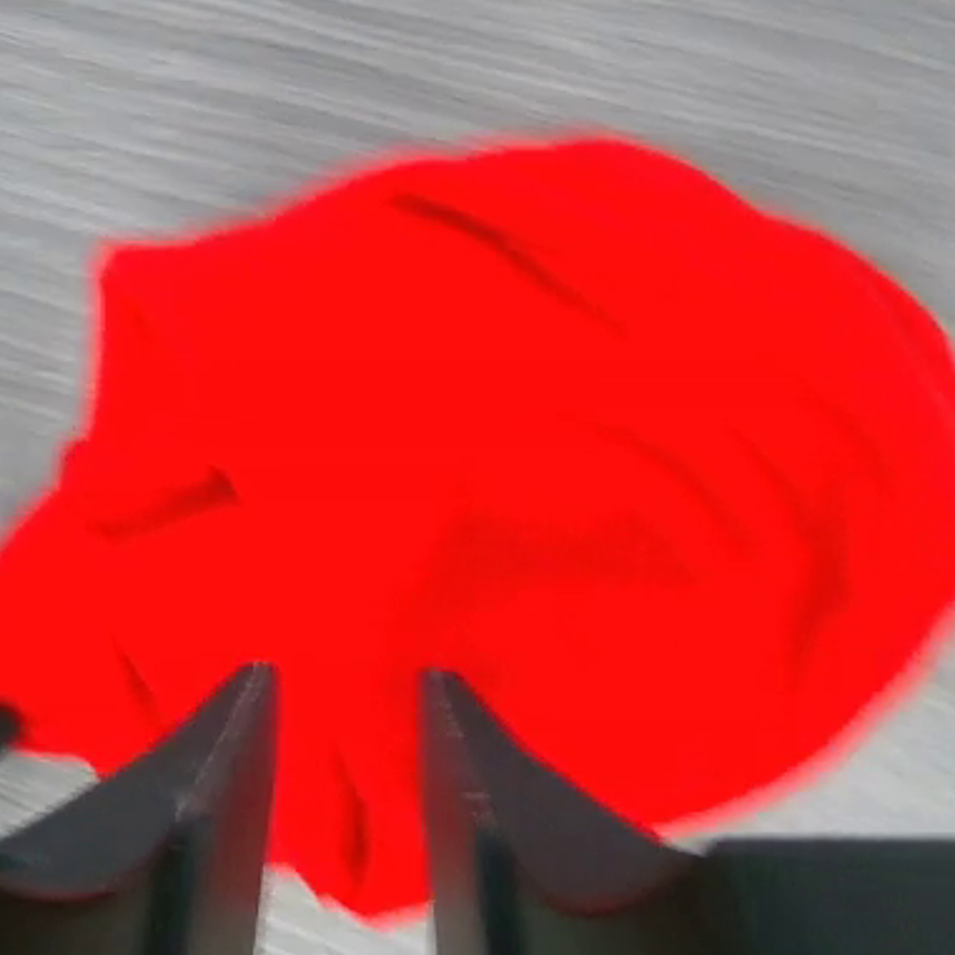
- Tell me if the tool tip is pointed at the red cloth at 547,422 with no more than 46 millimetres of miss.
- No.
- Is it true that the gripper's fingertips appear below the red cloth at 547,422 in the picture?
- Yes.
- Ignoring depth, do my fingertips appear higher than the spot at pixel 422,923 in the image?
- Yes.
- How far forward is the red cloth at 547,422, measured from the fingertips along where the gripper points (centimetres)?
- 11.4 centimetres.
